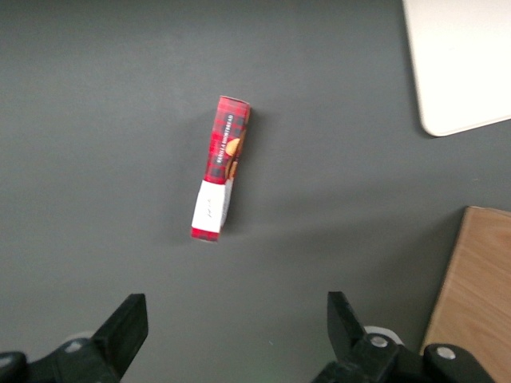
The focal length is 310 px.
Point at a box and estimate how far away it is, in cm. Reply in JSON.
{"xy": [222, 167], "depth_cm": 43.4}
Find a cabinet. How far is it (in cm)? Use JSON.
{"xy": [475, 296], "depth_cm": 51.1}
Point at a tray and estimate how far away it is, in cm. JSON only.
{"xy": [458, 64], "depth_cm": 50.8}
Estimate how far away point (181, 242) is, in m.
0.566
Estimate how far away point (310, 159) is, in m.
0.538
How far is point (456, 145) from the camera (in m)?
0.538
